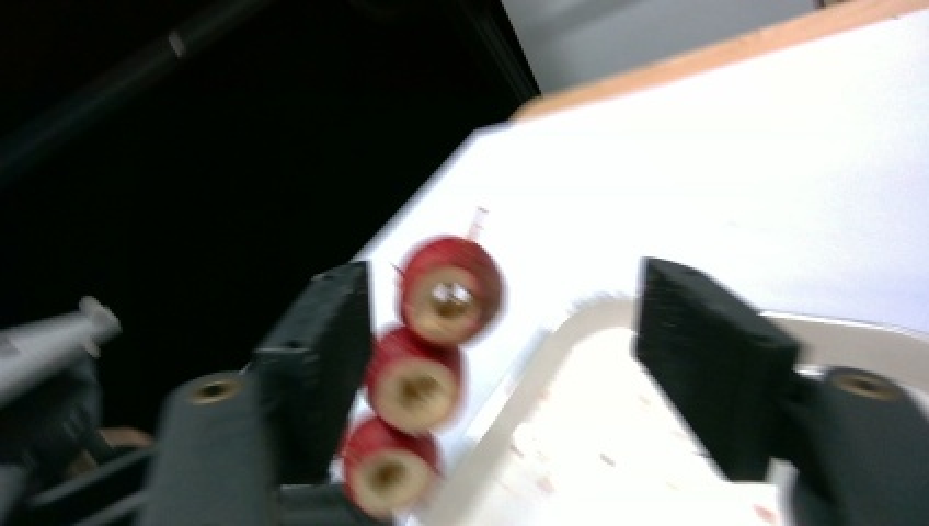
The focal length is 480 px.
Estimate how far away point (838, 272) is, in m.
0.181
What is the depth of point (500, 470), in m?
0.205
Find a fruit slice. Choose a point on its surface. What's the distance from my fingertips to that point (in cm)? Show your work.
Where the fingertips would meet: pixel (501, 290), depth ≈ 11.2 cm
Fruit slice: pixel (415, 369), depth ≈ 13.3 cm
Forward = object depth - fingertip depth = 13.3 - 11.2 = 2.1 cm
Right of the fingertips ≈ -2.2 cm
Down from the fingertips ≈ 2.3 cm
Distance = sqrt(forward^2 + right^2 + down^2) = sqrt(2.1^2 + (-2.2)^2 + 2.3^2) = 3.8 cm
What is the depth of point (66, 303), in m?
1.030
